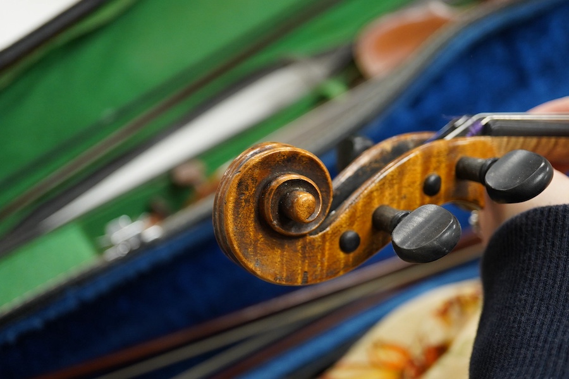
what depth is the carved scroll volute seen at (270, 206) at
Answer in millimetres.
It's 264 millimetres away.

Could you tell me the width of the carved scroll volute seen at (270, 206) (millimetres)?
Around 39 millimetres, I'd say.

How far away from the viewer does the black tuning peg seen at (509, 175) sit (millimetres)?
Its depth is about 268 millimetres.

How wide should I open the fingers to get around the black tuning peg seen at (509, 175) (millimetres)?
Roughly 19 millimetres.

